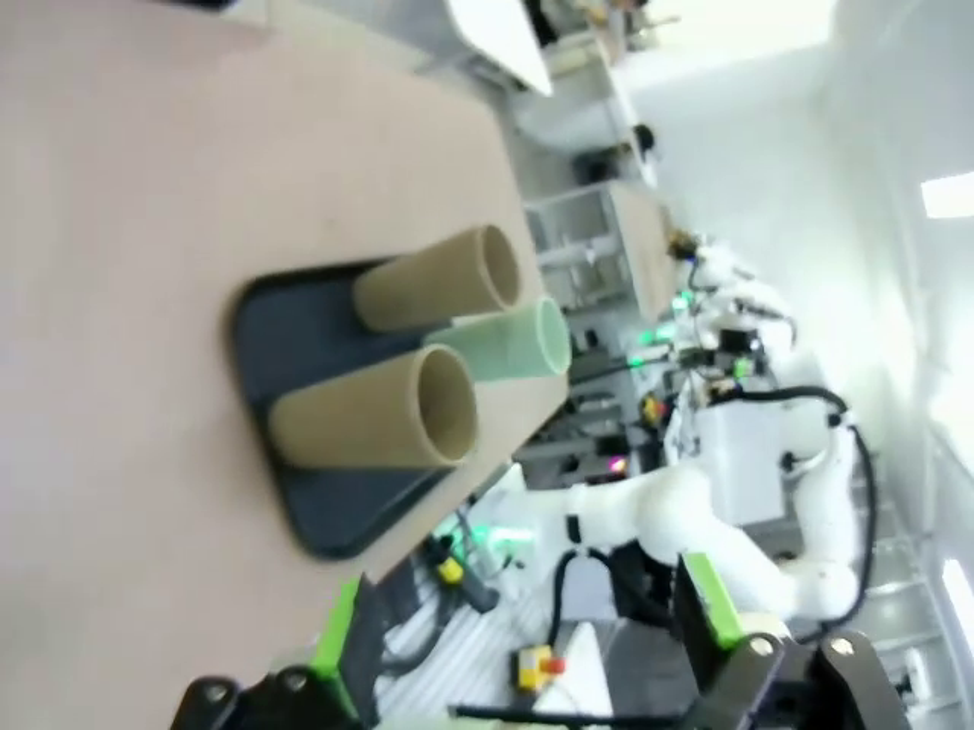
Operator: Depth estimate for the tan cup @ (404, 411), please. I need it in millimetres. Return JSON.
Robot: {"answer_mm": 362}
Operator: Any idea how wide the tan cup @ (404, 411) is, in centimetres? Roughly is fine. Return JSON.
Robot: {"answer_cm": 7}
